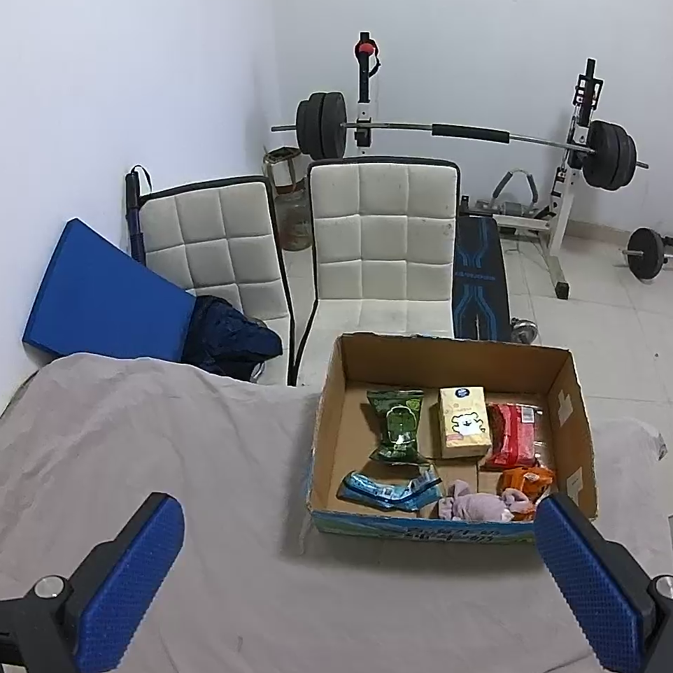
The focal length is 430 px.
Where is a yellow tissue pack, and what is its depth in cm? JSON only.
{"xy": [462, 421], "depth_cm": 56.2}
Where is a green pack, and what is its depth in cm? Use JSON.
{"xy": [396, 424], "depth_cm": 56.4}
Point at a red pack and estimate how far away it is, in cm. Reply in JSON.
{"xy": [513, 434], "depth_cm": 55.6}
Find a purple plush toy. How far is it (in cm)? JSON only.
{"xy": [476, 504], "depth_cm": 47.2}
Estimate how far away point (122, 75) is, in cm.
76.8
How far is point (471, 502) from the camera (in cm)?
47.7
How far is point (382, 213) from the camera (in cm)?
107.2
